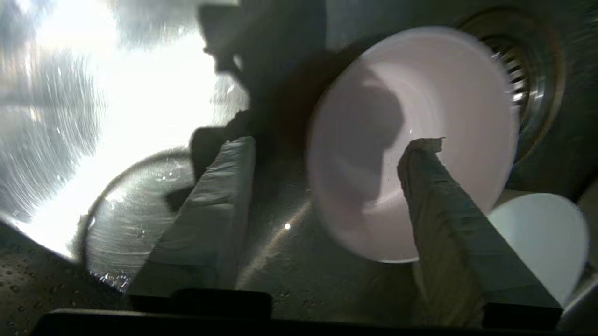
I want to know how far the point at x=99, y=19 is from the camera. Roughly is fine.
Answer:
I'd say 14 cm.
I want to know how far the point at x=493, y=115 is from the camera. Roughly is fine.
Answer:
I'd say 18 cm.
I want to know how far the point at x=58, y=59 is from the camera. Roughly is fine.
Answer:
I'd say 14 cm.
I want to know how far the point at x=479, y=33 is from the camera. Roughly is fine.
Answer:
I'd say 19 cm.
I want to know how far the point at x=183, y=189 is from the camera. Roughly is fine.
Answer:
I'd say 17 cm.
I want to know how far the point at x=147, y=230 is from the camera. Roughly is fine.
Answer:
I'd say 17 cm.
The point at x=305, y=50 is less than 9.5 cm from camera, true? Reply YES or NO.
Answer:
NO
